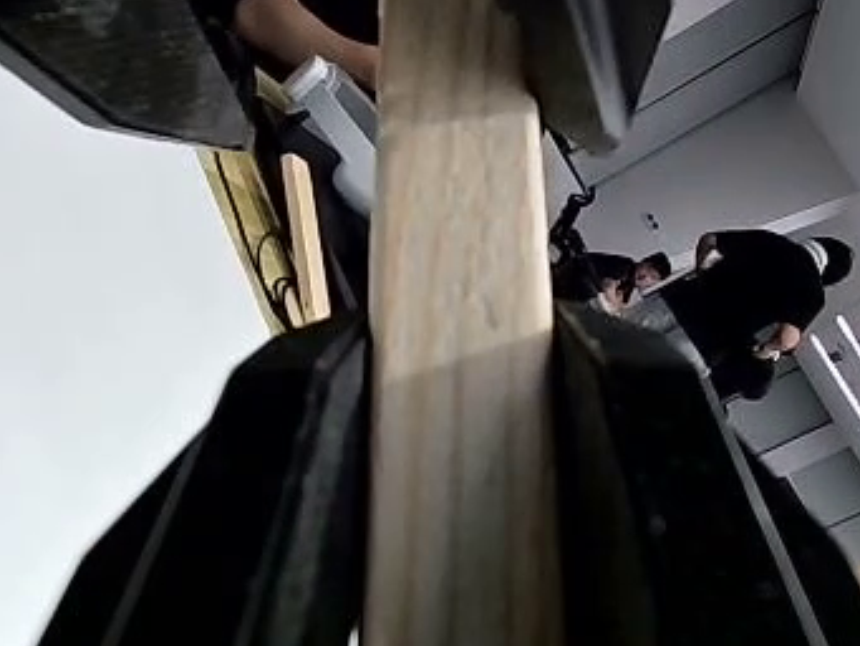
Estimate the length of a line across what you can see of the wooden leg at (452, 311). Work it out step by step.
Actual size ≈ 2.1 cm
Edges: (371, 311), (551, 311)
Size in the image = 551 - 371 = 180 px
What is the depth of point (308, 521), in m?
0.06
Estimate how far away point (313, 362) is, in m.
0.07
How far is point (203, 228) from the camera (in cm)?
45.3
